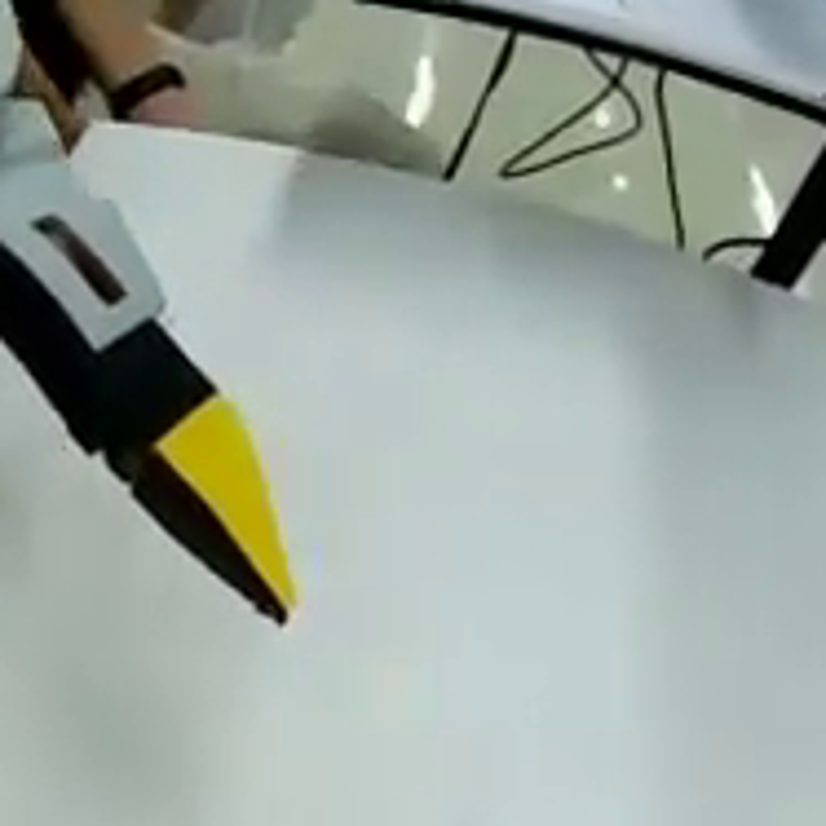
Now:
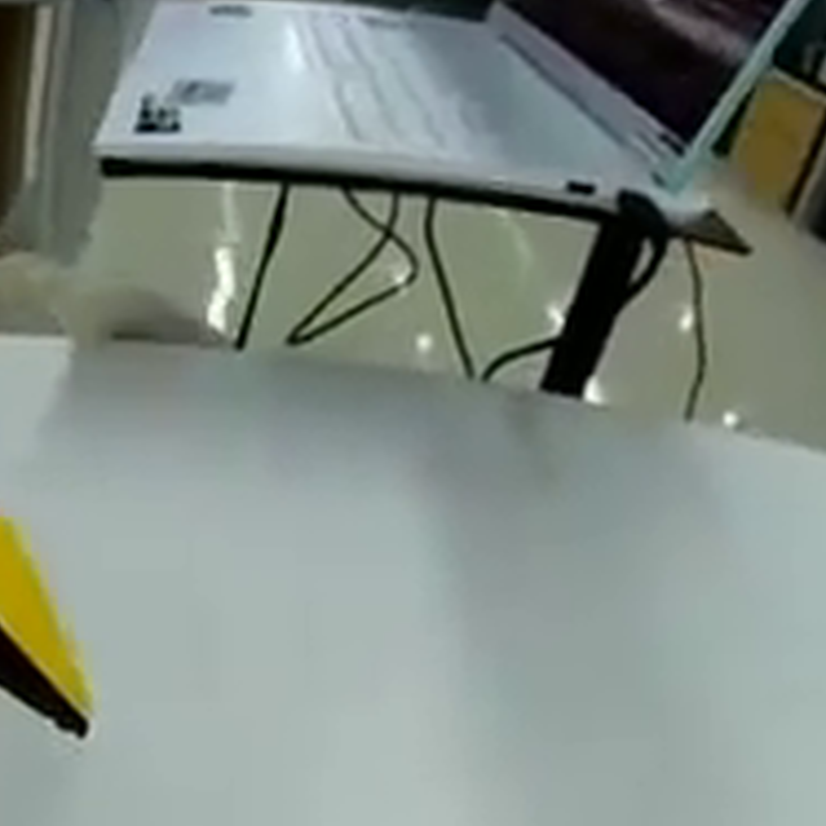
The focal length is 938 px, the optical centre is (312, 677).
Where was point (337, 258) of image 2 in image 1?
[562, 98]
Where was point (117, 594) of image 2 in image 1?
[318, 431]
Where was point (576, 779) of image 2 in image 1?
[741, 699]
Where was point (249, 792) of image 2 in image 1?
[428, 658]
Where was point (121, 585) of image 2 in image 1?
[323, 422]
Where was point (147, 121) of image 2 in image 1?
out of view
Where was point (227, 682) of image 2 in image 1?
[419, 540]
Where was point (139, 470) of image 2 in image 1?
[351, 303]
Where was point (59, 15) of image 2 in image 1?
out of view
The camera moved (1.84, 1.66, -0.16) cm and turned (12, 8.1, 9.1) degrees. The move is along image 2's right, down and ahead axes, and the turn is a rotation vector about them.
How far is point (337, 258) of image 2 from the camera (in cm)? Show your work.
Match in image 1: (562, 98)
Lens distortion: too large to triangulate
Estimated depth ≈ 229.9 cm
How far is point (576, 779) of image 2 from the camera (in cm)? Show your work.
Match in image 1: (741, 699)
Lens distortion: too large to triangulate
Estimated depth ≈ 32.3 cm
